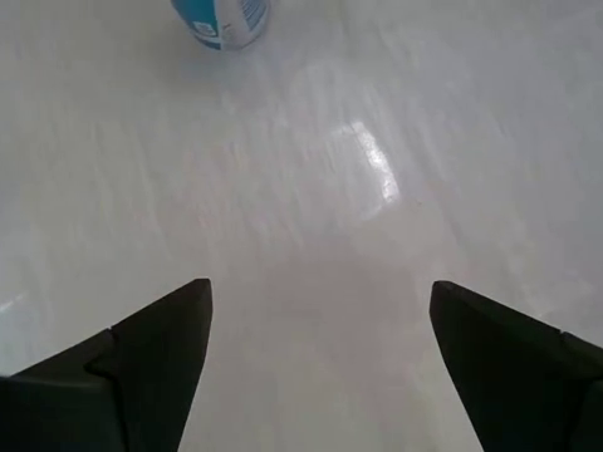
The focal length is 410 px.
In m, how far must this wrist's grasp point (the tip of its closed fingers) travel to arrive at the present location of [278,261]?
0.13

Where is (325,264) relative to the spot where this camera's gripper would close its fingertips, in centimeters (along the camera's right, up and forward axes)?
(0.7, -0.3, 12.4)

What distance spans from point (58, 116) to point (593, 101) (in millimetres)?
321

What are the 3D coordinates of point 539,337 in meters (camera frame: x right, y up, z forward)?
(0.043, -0.020, 0.074)

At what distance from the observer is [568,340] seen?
7.3cm

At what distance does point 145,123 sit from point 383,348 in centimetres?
19.5

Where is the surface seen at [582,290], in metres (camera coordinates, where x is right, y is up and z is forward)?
(0.152, -0.035, 0.224)

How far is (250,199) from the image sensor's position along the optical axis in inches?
9.45

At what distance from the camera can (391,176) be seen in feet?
0.78

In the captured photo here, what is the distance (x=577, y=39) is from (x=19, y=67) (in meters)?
0.34

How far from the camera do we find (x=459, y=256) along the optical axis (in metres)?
0.23

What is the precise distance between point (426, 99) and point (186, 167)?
0.15 metres

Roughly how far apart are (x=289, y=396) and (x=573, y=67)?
9.73 inches

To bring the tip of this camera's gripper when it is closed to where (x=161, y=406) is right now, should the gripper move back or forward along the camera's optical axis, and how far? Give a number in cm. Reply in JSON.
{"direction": "back", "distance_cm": 3.5}

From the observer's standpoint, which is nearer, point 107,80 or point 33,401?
point 33,401

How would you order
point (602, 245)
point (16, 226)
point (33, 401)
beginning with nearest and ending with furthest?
1. point (33, 401)
2. point (602, 245)
3. point (16, 226)

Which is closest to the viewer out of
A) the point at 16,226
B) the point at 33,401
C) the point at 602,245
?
the point at 33,401

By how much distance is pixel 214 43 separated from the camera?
0.788 ft

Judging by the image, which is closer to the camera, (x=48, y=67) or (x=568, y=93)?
(x=568, y=93)

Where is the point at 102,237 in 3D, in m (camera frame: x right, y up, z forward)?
(-0.122, -0.007, 0.243)

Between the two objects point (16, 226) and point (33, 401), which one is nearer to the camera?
point (33, 401)

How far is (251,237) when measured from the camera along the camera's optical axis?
23.8cm

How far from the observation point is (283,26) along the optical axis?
24.9 cm

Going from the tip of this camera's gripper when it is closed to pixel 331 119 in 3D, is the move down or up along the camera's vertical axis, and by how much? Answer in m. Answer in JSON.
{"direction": "up", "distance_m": 0.082}

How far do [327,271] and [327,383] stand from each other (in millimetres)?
62

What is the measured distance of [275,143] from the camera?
0.24 m

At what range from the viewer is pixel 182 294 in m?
0.09
